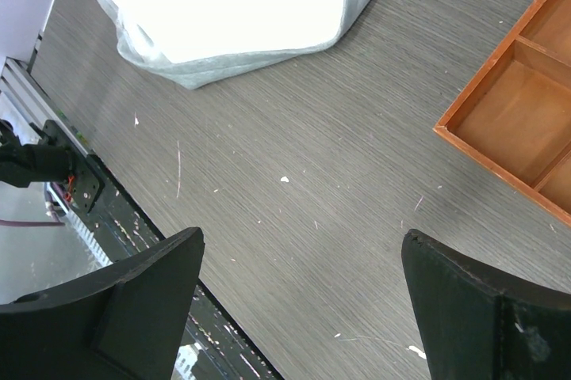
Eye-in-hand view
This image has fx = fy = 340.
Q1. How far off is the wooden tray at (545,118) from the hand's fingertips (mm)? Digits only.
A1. 255

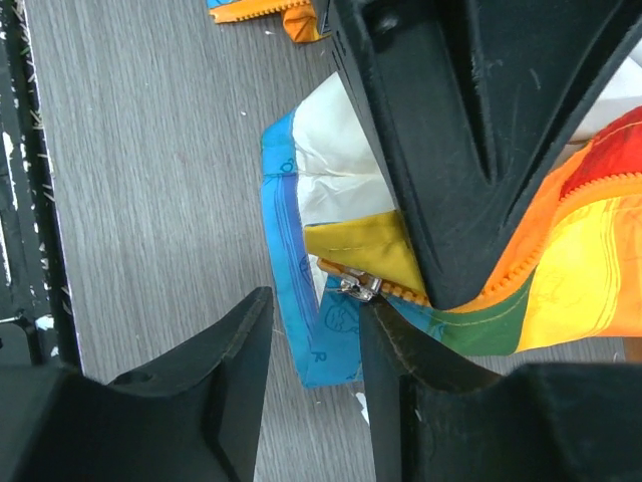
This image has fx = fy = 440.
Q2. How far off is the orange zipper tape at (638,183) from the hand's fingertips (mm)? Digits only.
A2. 154

